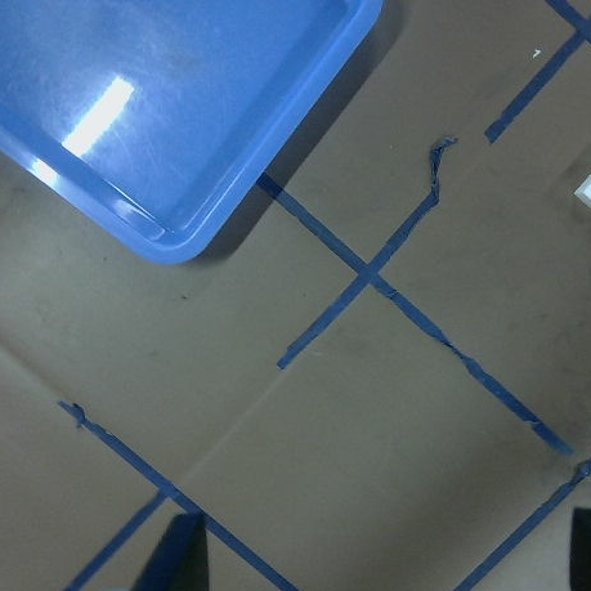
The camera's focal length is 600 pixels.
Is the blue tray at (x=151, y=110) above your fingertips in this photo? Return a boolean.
True

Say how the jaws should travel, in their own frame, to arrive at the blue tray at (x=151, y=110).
Left by 15.5 cm / up by 17.4 cm / forward by 30.9 cm

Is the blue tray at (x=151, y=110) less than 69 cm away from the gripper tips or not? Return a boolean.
True

